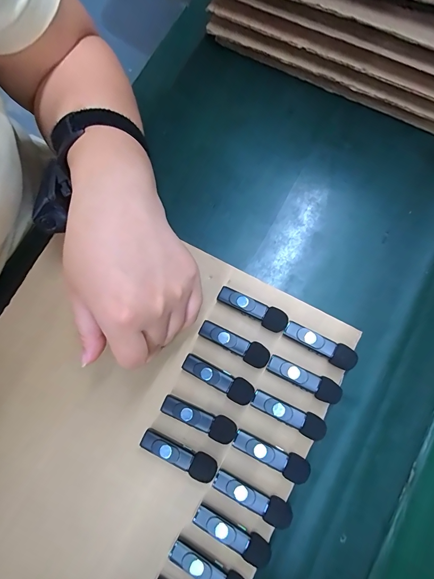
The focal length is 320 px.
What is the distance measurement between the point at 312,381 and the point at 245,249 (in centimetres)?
13.5

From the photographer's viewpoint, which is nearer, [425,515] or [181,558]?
[181,558]

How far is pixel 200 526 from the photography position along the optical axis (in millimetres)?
237

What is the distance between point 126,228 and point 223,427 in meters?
0.17

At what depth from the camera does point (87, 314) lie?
0.725ft

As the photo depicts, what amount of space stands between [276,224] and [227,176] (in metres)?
0.07

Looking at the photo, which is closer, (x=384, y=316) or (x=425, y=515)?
(x=384, y=316)

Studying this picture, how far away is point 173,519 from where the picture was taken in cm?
25.0

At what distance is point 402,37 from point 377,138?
8.2cm

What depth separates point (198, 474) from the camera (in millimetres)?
245

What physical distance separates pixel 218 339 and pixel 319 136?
236mm

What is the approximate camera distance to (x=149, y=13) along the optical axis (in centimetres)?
138.5

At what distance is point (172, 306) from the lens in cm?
21.4

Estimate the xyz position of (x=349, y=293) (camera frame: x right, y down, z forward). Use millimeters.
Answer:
(123, 4, 287)

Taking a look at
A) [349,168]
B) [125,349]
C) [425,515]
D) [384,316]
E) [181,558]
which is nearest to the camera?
[125,349]

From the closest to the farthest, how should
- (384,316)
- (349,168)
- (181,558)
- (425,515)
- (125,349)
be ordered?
(125,349) < (181,558) < (384,316) < (349,168) < (425,515)

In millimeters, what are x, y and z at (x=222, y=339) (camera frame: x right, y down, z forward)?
(5, 43, 267)

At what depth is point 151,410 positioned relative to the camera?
0.882ft

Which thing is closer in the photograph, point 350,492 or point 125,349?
point 125,349

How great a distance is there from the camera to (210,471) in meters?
0.25

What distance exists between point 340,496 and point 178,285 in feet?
0.71

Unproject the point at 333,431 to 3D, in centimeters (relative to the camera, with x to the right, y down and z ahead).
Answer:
(9.9, 12.1, 25.9)

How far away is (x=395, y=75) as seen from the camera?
0.29 m
